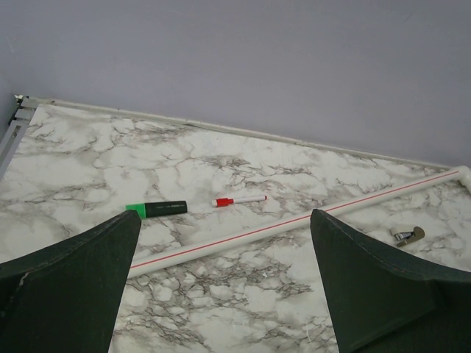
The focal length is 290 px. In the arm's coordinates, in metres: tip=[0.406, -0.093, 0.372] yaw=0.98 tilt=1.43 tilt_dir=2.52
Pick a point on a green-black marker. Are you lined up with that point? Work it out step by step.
Green-black marker: pixel (155, 208)
Going straight down, the gripper lands at: (176, 310)
Gap right in the image ≈ -0.055 m
Gap up in the image ≈ 0.161 m
Image right, in the arm's axes = (cos(yaw), sin(yaw)) = (cos(0.98), sin(0.98)) = (0.557, 0.830)
Image up, in the arm's axes = (-sin(yaw), cos(yaw)) = (-0.830, 0.557)
Move = gap right × image right + gap up × image up = -0.055 × (0.557, 0.830) + 0.161 × (-0.830, 0.557) = (-0.164, 0.044) m
Goal = tip + move = (0.406, -0.093) + (-0.164, 0.044) = (0.242, -0.049) m
Length of the move = √((-0.164)² + 0.044²) = 0.170 m
Lined up (within 0.02 m)? 0.170 ≥ 0.02, so no
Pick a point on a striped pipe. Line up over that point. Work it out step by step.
Striped pipe: pixel (294, 221)
Going straight down, the gripper lands at: (176, 310)
Gap right in the image ≈ 0.201 m
Gap up in the image ≈ 0.160 m
Image right, in the arm's axes = (cos(yaw), sin(yaw)) = (cos(0.98), sin(0.98)) = (0.557, 0.830)
Image up, in the arm's axes = (-sin(yaw), cos(yaw)) = (-0.830, 0.557)
Move = gap right × image right + gap up × image up = 0.201 × (0.557, 0.830) + 0.160 × (-0.830, 0.557) = (-0.021, 0.256) m
Goal = tip + move = (0.406, -0.093) + (-0.021, 0.256) = (0.385, 0.163) m
Length of the move = √((-0.021)² + 0.256²) = 0.257 m
Lined up to begin with (within 0.02 m)? 0.257 ≥ 0.02, so no
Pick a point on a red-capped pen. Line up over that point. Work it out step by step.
Red-capped pen: pixel (239, 201)
Going straight down, the gripper lands at: (176, 310)
Gap right in the image ≈ 0.098 m
Gap up in the image ≈ 0.199 m
Image right, in the arm's axes = (cos(yaw), sin(yaw)) = (cos(0.98), sin(0.98)) = (0.557, 0.830)
Image up, in the arm's axes = (-sin(yaw), cos(yaw)) = (-0.830, 0.557)
Move = gap right × image right + gap up × image up = 0.098 × (0.557, 0.830) + 0.199 × (-0.830, 0.557) = (-0.111, 0.192) m
Goal = tip + move = (0.406, -0.093) + (-0.111, 0.192) = (0.295, 0.099) m
Length of the move = √((-0.111)² + 0.192²) = 0.222 m
Lined up to begin with (within 0.02 m)? 0.222 ≥ 0.02, so no
